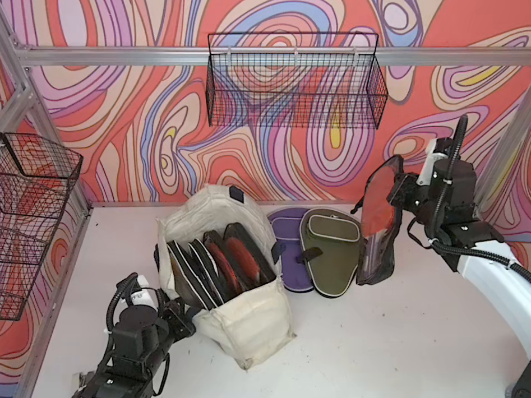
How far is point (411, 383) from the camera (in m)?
0.910
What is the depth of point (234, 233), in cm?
96.1
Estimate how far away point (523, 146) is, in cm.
106.1
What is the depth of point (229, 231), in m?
0.985
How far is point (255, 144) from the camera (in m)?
1.119
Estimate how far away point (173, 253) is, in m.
0.899
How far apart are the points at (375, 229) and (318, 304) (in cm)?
24.4
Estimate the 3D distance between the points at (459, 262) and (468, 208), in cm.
9.7
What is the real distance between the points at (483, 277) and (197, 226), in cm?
60.8
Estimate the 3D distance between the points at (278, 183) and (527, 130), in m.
0.656
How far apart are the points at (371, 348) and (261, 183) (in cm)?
56.5
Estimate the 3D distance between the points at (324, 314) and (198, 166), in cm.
53.9
